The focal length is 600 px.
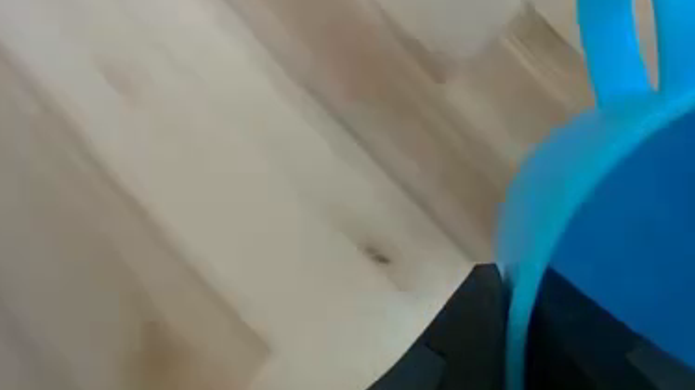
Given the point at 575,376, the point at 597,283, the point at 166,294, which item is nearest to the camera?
the point at 575,376

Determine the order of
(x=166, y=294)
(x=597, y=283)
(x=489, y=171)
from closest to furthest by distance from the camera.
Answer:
(x=597, y=283) < (x=489, y=171) < (x=166, y=294)

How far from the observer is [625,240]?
0.13 meters

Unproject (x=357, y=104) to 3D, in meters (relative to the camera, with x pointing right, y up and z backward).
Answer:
(0.005, 0.033, -0.220)

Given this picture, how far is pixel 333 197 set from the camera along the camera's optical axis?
22.4 centimetres

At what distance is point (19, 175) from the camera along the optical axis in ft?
0.83

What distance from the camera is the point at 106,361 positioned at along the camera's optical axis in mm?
248

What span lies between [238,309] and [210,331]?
1.4cm

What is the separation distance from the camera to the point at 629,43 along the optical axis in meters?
0.13

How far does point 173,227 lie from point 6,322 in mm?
77

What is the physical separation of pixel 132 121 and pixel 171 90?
0.02m

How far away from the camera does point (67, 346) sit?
25.1 centimetres

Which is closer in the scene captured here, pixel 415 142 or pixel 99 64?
pixel 415 142

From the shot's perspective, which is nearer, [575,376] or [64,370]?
[575,376]

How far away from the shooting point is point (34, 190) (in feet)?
0.83

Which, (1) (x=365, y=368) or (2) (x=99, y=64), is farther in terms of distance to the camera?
(2) (x=99, y=64)

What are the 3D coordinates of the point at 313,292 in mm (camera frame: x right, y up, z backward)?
(-11, -36, -227)

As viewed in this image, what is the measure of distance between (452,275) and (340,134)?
0.07m

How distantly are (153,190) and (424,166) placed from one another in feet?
0.34

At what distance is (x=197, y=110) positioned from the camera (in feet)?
0.77

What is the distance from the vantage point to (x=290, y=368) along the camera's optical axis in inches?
9.06

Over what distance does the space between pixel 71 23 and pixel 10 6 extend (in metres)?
0.03

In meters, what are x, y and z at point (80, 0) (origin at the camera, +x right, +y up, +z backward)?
(-0.098, 0.073, -0.245)
